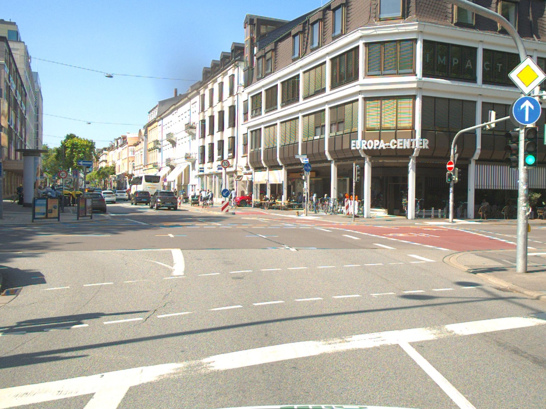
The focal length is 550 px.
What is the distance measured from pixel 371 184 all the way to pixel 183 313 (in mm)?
36846

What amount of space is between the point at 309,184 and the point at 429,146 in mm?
12364

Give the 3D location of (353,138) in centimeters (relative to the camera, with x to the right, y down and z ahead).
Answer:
(522, -411, 3568)

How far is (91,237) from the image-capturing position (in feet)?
57.9

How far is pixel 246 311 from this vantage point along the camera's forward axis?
7484mm

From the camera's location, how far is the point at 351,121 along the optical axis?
119 feet

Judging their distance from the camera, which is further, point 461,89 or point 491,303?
point 461,89

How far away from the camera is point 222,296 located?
856 cm

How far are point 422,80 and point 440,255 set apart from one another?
20.2m

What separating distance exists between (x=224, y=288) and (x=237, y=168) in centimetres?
5009

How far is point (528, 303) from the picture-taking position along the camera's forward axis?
842 centimetres

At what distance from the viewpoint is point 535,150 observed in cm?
3690

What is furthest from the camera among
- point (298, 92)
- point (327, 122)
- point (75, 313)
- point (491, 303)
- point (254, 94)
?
point (254, 94)

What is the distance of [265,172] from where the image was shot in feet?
172

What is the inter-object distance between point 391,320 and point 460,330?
84 centimetres

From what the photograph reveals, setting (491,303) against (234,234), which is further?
(234,234)

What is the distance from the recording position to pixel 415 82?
32.8m

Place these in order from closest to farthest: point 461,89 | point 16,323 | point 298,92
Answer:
1. point 16,323
2. point 461,89
3. point 298,92

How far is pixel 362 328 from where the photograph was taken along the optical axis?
6596mm

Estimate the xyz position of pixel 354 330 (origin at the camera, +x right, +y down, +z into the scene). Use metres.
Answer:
(0.97, 1.42, 6.51)

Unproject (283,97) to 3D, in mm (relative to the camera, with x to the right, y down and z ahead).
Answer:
(901, -8754, 47455)

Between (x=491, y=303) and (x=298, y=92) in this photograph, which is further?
(x=298, y=92)

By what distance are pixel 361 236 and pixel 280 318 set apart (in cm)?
1338
